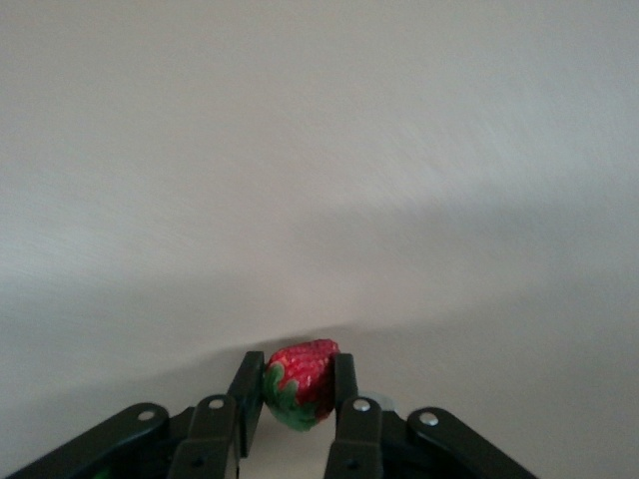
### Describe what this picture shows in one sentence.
A black robot gripper holds a red strawberry with green leaves in front of a plain, pale grey surface.

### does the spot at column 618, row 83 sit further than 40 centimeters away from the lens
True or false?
False.

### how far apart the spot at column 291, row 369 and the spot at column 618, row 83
Measured in 3D, the distance from the spot at column 291, row 369 to the spot at column 618, row 83 is 22.2 centimeters.

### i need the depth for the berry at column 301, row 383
Looking through the camera, the berry at column 301, row 383 is about 14.1 centimeters away.

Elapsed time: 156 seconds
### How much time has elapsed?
The elapsed time is 156 seconds.

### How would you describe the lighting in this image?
The lighting is dim and soft, with faint bright patches and shadows on the pale surface.

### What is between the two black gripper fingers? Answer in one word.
Strawberry

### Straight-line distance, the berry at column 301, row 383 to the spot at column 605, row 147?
The direct distance between the berry at column 301, row 383 and the spot at column 605, row 147 works out to 19.8 centimeters.

